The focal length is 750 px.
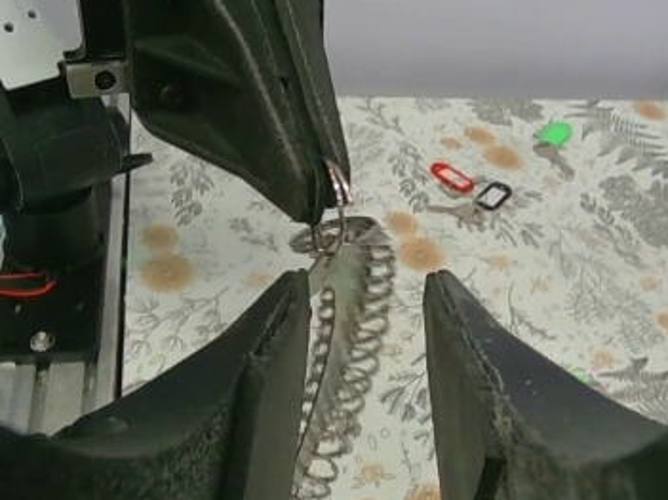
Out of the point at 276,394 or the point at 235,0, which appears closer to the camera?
the point at 276,394

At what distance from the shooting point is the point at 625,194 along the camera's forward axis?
0.715 metres

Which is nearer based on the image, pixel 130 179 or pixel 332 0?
pixel 130 179

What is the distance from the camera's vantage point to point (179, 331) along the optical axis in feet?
1.740

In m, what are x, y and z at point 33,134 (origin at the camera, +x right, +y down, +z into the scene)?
(-0.179, -0.070, 0.448)

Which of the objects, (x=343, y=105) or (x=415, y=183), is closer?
(x=415, y=183)

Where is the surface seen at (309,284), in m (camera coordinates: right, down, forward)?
(-0.005, 0.007, 0.152)

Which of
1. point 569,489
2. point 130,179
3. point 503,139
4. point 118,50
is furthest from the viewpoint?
point 503,139

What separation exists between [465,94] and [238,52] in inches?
29.97

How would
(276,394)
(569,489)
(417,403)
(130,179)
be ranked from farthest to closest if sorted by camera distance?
(130,179), (417,403), (276,394), (569,489)

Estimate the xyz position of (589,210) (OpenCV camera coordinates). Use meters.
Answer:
(0.240, -0.038, 0.690)

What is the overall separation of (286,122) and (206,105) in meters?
0.046

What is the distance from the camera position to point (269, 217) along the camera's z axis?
2.059 ft

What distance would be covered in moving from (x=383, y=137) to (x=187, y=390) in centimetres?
66.3

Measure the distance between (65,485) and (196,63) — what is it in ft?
0.534

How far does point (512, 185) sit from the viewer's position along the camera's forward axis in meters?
0.704

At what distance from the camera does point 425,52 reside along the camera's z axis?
0.844 m

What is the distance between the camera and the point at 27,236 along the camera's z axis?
516mm

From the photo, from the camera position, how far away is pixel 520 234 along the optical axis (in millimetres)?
651

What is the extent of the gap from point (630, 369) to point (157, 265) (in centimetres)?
36.4

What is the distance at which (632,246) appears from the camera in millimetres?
659

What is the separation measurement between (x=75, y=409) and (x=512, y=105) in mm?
558

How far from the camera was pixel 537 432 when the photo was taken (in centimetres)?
7.1
